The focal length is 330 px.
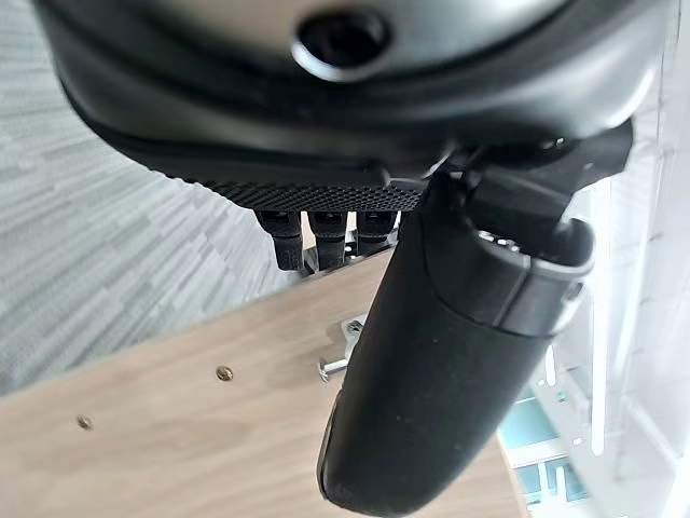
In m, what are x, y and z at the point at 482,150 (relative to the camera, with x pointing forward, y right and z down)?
(0.057, 0.021, -0.021)

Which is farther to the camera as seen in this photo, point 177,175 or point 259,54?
point 177,175

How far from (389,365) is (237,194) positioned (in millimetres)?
54

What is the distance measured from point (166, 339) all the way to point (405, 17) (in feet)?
0.626

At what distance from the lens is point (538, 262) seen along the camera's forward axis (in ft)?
0.175

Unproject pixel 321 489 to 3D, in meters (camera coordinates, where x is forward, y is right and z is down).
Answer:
(0.091, -0.011, 0.061)

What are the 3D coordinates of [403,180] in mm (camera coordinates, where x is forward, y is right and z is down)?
(70, 9, -19)

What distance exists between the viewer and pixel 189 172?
0.198 feet

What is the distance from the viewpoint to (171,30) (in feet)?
0.131

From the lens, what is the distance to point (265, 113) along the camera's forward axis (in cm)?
4.7

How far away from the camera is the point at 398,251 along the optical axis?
0.227 ft

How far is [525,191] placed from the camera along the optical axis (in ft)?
0.183

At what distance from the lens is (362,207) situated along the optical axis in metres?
0.089

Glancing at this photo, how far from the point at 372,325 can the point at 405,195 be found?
0.034m

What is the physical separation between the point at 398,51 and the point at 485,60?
1.1cm

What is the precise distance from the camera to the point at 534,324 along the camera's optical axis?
0.055 m

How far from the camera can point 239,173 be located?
0.060 meters

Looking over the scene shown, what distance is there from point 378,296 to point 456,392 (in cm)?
2.5

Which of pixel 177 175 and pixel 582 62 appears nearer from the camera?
pixel 582 62
